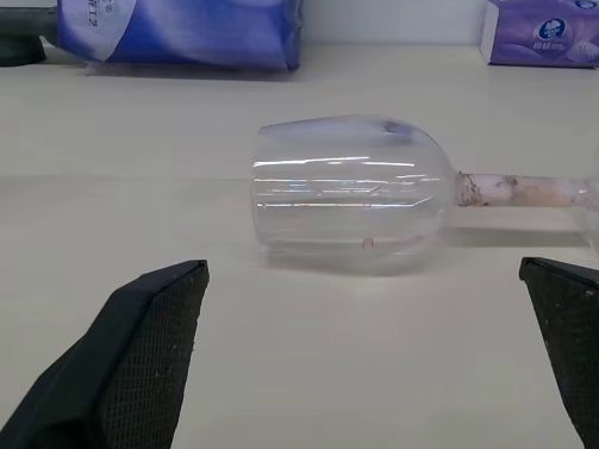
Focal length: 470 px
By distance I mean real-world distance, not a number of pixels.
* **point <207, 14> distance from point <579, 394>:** 465 mm
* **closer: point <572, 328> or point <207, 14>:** point <572, 328>
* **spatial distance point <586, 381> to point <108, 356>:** 76 mm
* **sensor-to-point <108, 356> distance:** 64 mm
